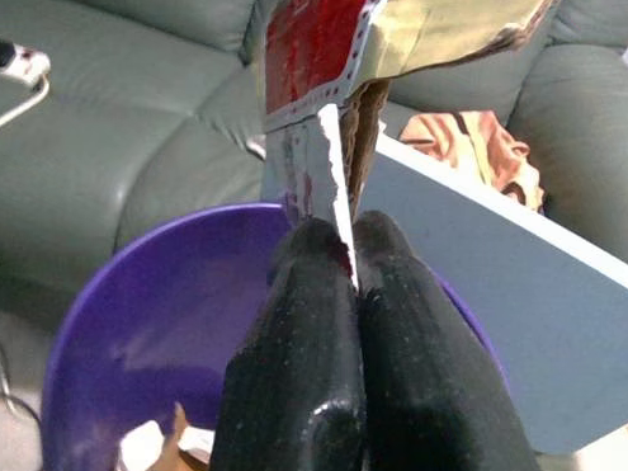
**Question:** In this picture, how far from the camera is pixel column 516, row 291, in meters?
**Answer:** 0.420 meters or so.

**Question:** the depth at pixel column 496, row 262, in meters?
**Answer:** Looks like 0.415 meters.

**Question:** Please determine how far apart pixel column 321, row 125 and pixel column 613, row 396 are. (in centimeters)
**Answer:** It's about 44.2 centimeters.

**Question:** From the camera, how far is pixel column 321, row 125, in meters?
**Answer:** Estimated at 0.094 meters.

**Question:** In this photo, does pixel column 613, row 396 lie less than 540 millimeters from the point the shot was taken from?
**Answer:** yes

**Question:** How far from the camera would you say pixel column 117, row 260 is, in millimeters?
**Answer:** Maybe 337 millimeters.

